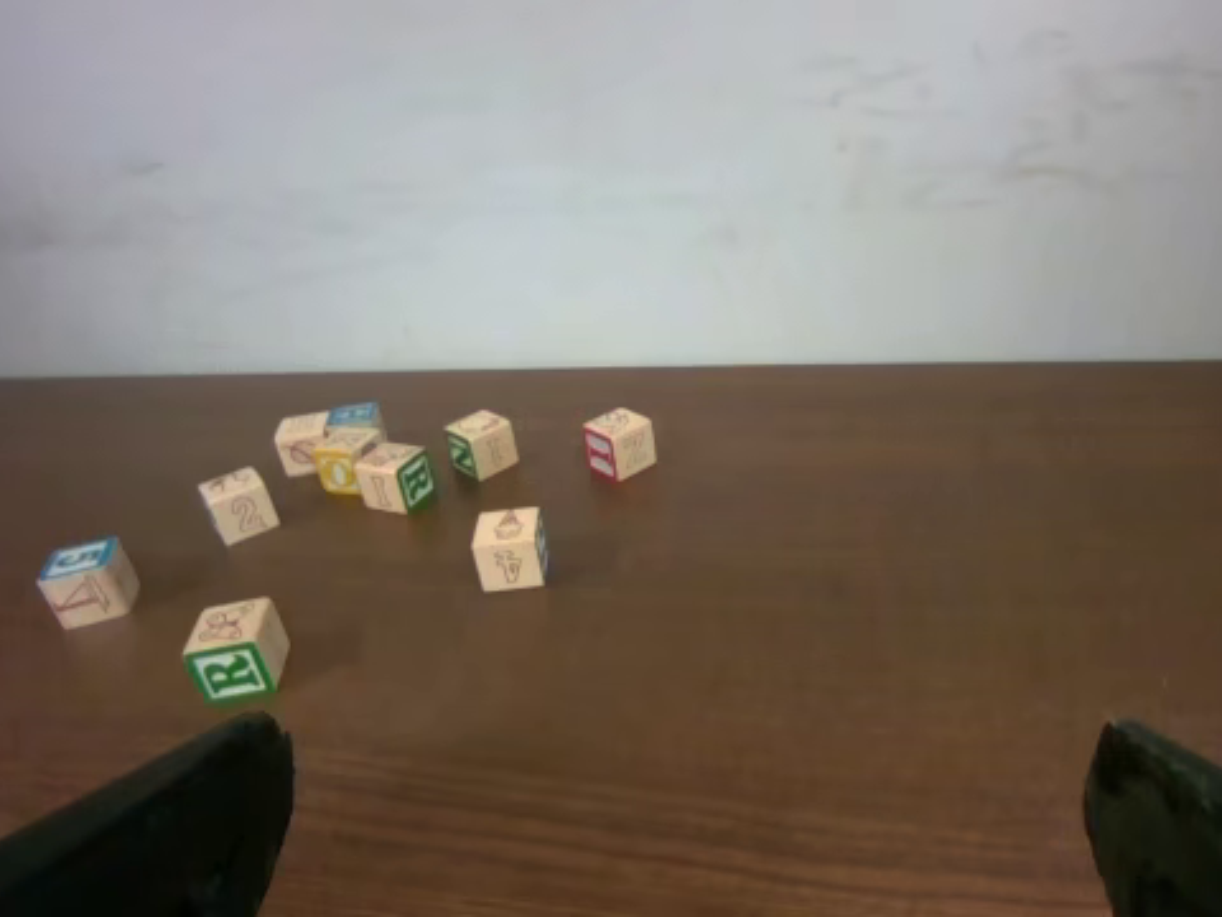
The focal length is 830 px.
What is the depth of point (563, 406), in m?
0.60
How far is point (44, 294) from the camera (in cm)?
70.8
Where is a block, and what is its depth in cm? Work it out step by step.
Pixel: (90, 576)
Endpoints: (79, 547), (98, 621)
Apparent size = sqrt((98 - 79)^2 + (621 - 547)^2) = 76 px
Actual size ≈ 3.9 cm
Depth = focal length * actual size / apparent size = 830 * 3.9 / 76 = 42.6 cm
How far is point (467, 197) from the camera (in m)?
0.61
